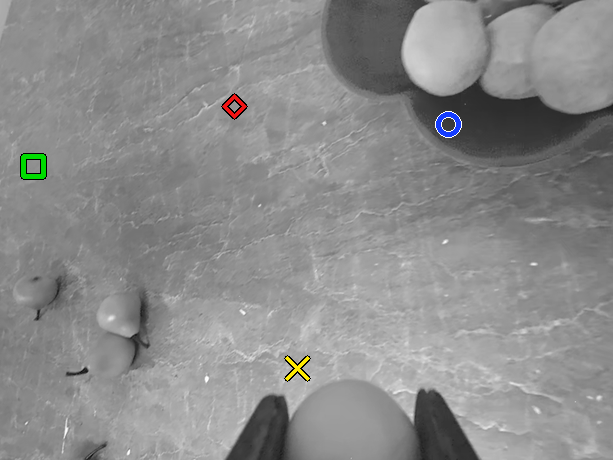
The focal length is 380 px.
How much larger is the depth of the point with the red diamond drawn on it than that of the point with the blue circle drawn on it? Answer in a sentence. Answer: Along the optical axis, the point with the red diamond drawn on it is offset behind the point with the blue circle drawn on it by 0.137m.
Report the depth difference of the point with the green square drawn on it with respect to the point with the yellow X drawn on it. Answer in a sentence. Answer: The front-to-back separation from the point with the yellow X drawn on it back to the point with the green square drawn on it is 0.204m.
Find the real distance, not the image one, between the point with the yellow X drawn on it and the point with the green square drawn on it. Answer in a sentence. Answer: The point with the yellow X drawn on it and the point with the green square drawn on it sit about 0.392m from each other.
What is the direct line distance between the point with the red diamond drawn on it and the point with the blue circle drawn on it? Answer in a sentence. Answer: The point with the red diamond drawn on it and the point with the blue circle drawn on it sit about 0.192m from each other.
